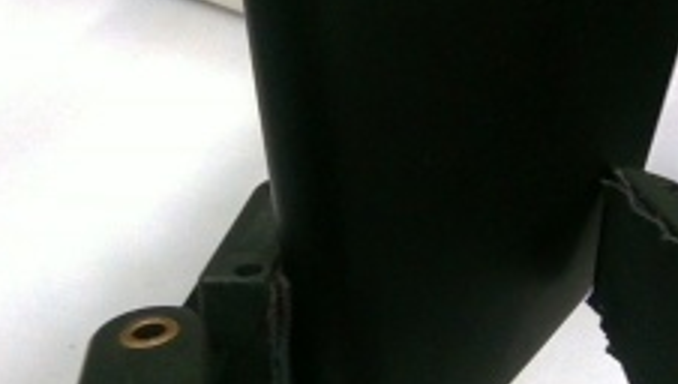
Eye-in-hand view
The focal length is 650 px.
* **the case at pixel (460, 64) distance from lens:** 7.2 centimetres
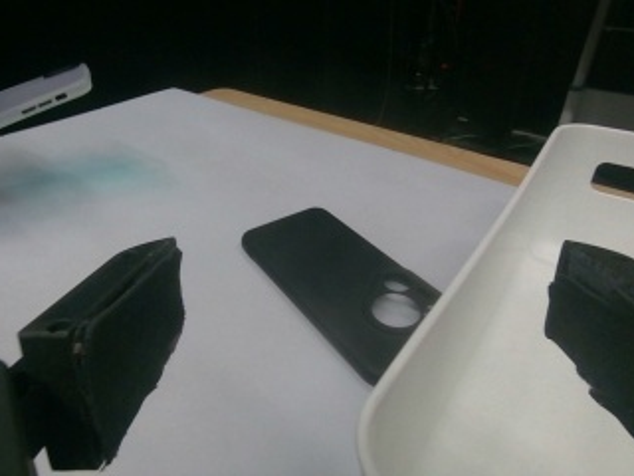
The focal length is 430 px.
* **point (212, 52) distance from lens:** 149.3 centimetres
